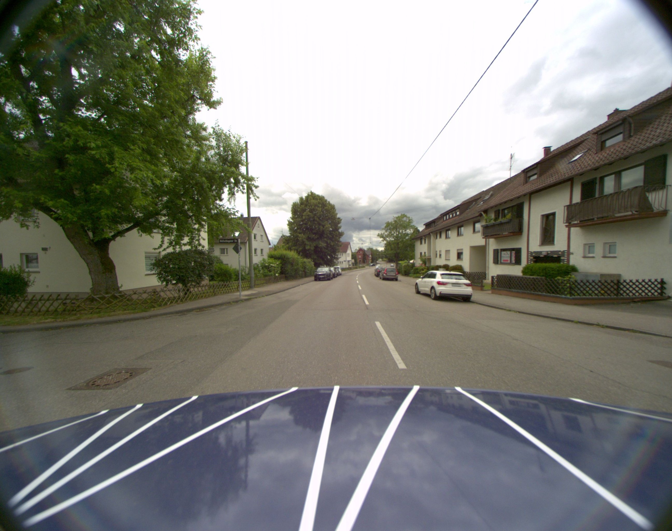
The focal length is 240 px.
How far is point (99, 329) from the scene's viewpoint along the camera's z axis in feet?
23.0

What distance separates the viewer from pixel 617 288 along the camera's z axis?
9177mm

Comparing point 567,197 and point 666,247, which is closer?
point 666,247

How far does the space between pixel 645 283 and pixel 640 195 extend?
11.8 ft

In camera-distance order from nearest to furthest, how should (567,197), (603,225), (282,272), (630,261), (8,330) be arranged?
(8,330), (630,261), (603,225), (567,197), (282,272)

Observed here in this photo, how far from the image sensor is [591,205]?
1094 cm

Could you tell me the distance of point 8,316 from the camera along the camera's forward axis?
788 centimetres

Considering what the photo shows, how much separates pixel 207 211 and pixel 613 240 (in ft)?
67.2

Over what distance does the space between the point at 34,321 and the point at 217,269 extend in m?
7.67

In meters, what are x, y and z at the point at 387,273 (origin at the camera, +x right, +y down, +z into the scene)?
(5.75, 0.58, 26.96)

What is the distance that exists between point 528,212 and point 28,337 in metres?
24.2

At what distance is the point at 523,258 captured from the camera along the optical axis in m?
16.7

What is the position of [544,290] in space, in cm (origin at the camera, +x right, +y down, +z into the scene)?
(911, 98, 1041)

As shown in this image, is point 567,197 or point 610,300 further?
point 567,197

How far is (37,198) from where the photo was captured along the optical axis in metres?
7.35

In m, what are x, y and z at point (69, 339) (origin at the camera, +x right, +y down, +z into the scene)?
(-6.81, 1.81, 6.00)

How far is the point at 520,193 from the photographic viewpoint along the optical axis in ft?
53.6

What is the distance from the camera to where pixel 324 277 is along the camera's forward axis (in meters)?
25.8

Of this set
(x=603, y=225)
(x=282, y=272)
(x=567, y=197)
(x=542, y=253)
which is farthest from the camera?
(x=282, y=272)

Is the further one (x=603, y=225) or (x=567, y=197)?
(x=567, y=197)

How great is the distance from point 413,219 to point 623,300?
143 ft

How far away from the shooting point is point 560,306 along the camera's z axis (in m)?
8.51

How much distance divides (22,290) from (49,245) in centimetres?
427
